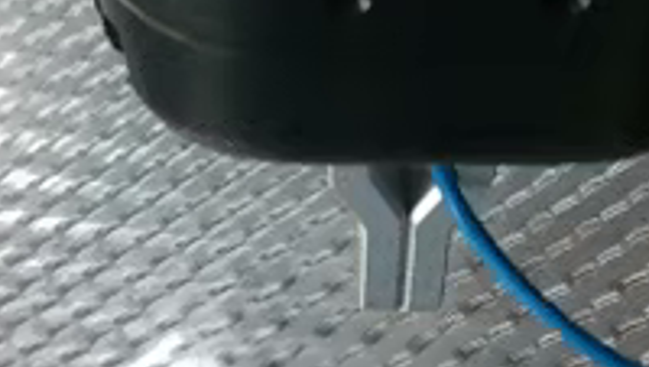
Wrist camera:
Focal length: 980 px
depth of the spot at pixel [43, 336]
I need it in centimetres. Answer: around 43.7 cm
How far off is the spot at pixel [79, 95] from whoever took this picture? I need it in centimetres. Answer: around 48.3 cm
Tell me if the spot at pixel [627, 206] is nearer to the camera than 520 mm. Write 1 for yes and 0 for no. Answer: 1
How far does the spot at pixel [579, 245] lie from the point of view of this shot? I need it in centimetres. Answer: around 41.0 cm
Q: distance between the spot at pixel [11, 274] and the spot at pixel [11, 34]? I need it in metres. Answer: around 0.129 m
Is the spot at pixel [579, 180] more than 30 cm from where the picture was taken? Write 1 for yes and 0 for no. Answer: 1
